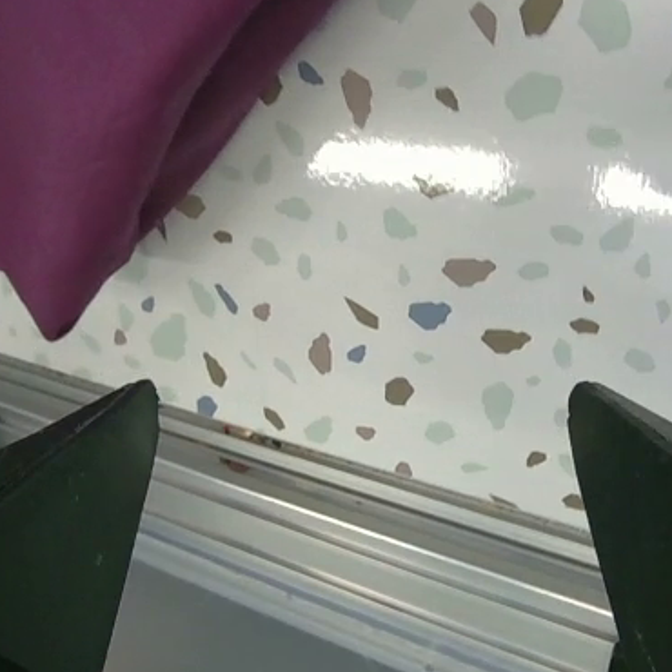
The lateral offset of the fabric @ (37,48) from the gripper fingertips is 0.110 m left.
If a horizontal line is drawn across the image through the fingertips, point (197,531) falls below it.
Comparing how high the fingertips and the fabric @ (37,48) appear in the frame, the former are lower.
